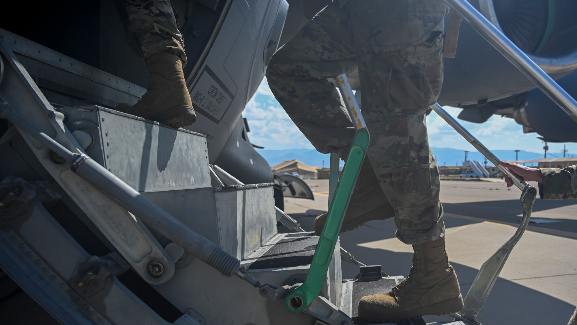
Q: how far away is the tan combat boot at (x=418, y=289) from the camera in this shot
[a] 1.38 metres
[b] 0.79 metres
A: a
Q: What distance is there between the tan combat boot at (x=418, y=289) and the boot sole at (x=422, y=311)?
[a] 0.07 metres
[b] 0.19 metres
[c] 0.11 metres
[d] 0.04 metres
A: a
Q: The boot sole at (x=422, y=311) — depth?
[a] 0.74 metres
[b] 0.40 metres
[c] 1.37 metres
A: c
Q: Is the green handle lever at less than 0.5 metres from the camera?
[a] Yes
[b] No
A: b
